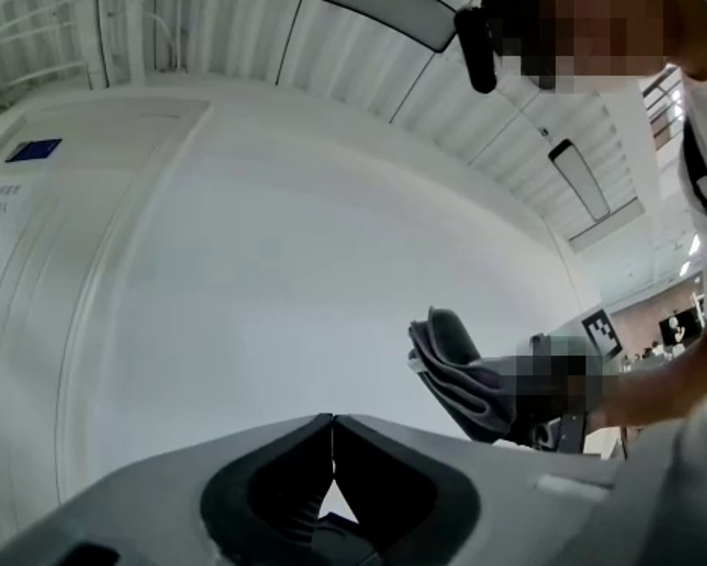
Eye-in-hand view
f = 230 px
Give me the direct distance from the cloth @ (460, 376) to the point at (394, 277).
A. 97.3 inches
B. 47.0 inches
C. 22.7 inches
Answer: C
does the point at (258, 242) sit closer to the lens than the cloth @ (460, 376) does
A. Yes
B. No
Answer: B
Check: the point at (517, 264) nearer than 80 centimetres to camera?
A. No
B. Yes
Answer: A
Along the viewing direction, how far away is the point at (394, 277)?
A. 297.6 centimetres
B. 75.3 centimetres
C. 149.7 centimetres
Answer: B
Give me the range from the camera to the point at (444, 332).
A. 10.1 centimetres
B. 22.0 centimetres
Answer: B
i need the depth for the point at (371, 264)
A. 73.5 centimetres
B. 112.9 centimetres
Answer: A
